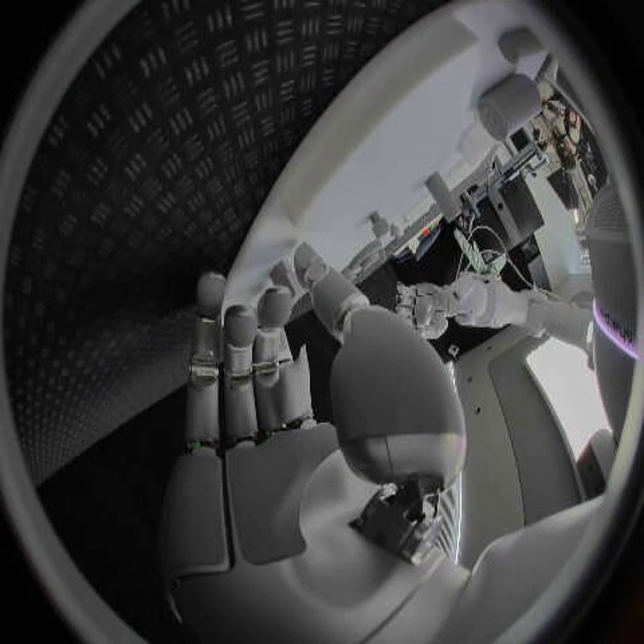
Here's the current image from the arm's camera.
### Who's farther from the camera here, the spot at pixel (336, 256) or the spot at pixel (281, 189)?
The spot at pixel (336, 256).

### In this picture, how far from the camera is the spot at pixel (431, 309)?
0.364 m.

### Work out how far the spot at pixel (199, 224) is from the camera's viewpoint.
0.065 m.

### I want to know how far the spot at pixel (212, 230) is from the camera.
0.073 m.

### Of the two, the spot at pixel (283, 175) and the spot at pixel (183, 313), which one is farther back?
The spot at pixel (183, 313).

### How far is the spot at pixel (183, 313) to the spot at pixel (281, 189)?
0.094 m.

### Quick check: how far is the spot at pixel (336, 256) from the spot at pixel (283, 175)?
0.138 m.

